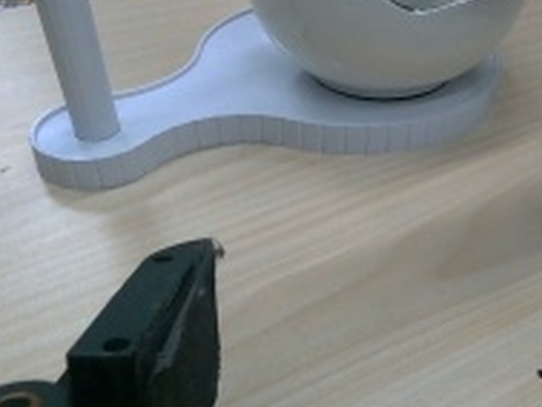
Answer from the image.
Input: Could you estimate how far the white bowl at pixel (x=382, y=24) is from the camera, in centimetres? Digits only.
Output: 25.4
Input: Could you tell me how far apart pixel (x=202, y=371) and the white bowl at pixel (x=382, y=24) really are, in centimetres? Digits only.
Output: 19.7
Input: Along the optical axis, what's the offset from pixel (x=144, y=290) to pixel (x=113, y=73), in centimetres? Digits only.
Output: 28.6
Input: Could you estimate how far pixel (x=190, y=270) is from the camera, in centimetres? Digits only.
Output: 9.5
Input: Measure how much further back pixel (x=374, y=322) is relative to pixel (x=202, y=371). Give it in centimetres. Digits only.
Output: 11.8
Input: What's the range from the camera to pixel (x=305, y=345), in centimetres? Digits only.
Output: 20.5
Input: Next, the distance between pixel (x=448, y=328) and pixel (x=113, y=73). Give it in centimetres. Digits only.
Output: 25.2
Input: From where this photo was taken, how far away is pixel (x=448, y=328), in centimetres? Digits only.
Output: 20.6
